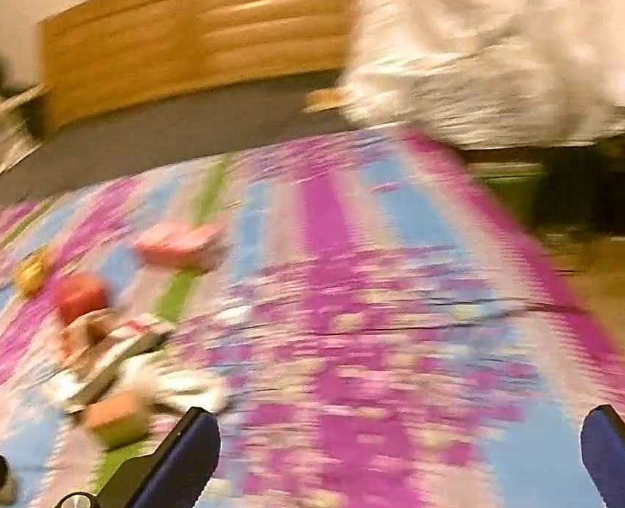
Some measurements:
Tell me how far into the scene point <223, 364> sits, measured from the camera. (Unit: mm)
409 mm

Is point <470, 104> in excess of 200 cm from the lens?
no

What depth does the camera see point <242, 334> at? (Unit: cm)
44 cm

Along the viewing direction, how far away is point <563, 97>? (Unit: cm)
109 cm

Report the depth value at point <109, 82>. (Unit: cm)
179 cm

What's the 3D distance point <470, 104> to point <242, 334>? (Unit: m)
0.98 m

